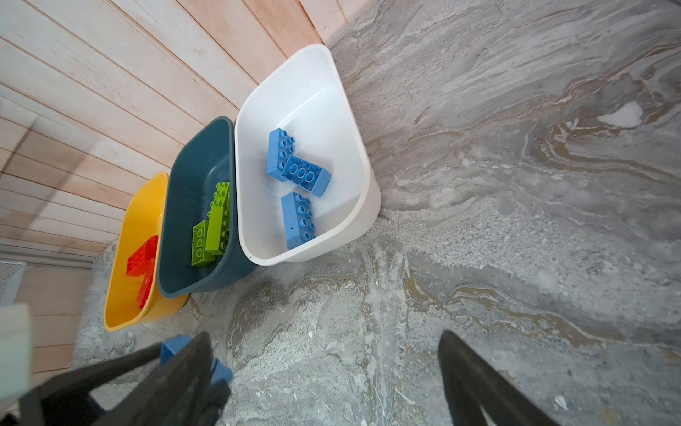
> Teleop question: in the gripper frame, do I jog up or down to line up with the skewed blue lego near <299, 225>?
Down
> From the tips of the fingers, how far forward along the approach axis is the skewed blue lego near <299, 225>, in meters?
Approximately 0.170 meters
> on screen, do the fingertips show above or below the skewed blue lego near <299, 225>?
Below
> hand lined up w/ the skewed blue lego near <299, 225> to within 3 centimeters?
No
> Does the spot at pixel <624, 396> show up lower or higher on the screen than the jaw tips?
Lower
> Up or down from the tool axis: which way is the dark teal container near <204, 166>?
Down
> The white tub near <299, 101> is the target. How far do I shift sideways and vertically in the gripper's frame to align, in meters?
Left: 0.045 meters / up: 0.064 meters
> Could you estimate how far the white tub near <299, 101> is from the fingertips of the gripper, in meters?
Approximately 0.340 meters
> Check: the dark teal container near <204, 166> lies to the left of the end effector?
Yes
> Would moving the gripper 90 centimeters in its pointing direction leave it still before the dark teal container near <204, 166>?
No
